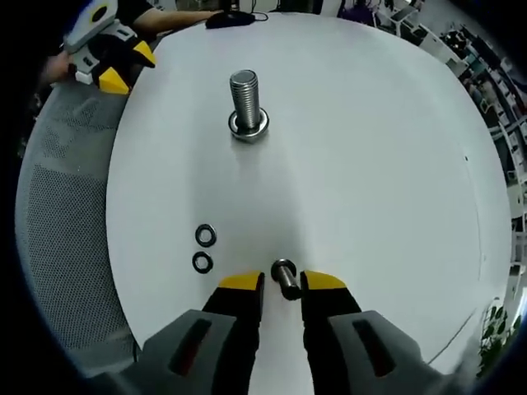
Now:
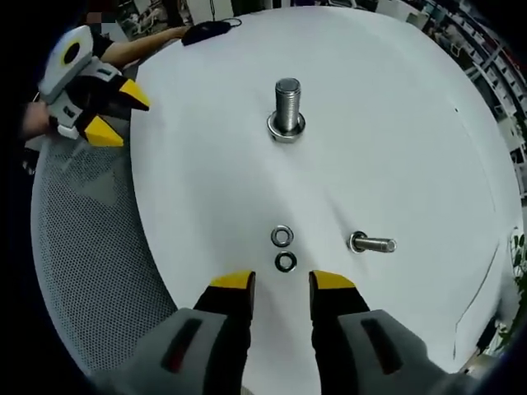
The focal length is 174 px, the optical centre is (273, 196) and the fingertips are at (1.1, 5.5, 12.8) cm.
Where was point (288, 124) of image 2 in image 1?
[245, 121]
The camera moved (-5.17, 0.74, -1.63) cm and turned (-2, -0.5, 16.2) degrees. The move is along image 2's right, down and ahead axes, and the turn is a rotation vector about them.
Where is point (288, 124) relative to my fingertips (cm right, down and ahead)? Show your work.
Match in image 1: (245, 121)
Lens distortion: small
Corrected for the turn = (245, 121) rotated by (2, 0.5, -16.2) degrees = (225, 125)
Parallax in x = 225 − 288 = -63 px
Pixels from centre = 225 − 273 = -48 px
Depth = (focal length × move right − pixels from centre × move ahead) / parallax = (174 × (-5.17) − (-48) × (-1.63)) / (-63) = (-899.58 − 78.24) / (-63) = -977.82 / (-63) = 15.5 cm
Right of the camera ≈ 1.4 cm
Down from the camera ≈ -6.8 cm
From the fingertips = (right, down, depth) − fingertips = (1.4, -6.8, 15.5) − (1.1, 5.5, 12.8) = (0.3, -12.3, 2.7) cm
Between the fingers? no
